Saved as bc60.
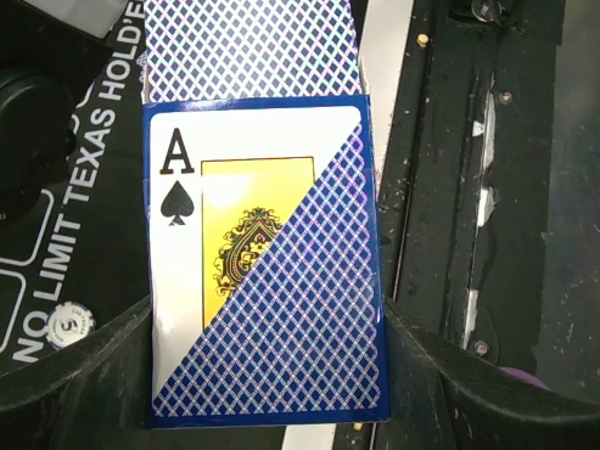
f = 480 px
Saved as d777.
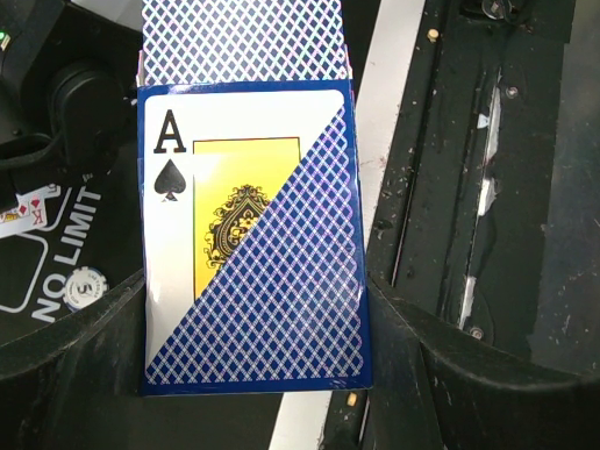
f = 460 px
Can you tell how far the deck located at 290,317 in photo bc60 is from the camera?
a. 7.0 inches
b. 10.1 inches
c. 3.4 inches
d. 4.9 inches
d. 4.9 inches
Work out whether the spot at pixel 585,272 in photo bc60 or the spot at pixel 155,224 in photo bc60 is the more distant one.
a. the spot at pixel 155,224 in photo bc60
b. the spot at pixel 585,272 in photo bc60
b. the spot at pixel 585,272 in photo bc60
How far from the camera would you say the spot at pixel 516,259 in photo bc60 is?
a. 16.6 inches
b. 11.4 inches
a. 16.6 inches
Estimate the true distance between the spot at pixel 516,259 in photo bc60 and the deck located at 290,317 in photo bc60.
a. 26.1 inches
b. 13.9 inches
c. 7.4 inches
b. 13.9 inches
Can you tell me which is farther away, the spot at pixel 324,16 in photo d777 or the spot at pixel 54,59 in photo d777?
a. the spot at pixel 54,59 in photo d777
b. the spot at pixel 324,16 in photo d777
a. the spot at pixel 54,59 in photo d777
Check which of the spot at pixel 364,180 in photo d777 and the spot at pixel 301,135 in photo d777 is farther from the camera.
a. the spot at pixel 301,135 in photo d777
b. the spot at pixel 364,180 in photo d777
b. the spot at pixel 364,180 in photo d777
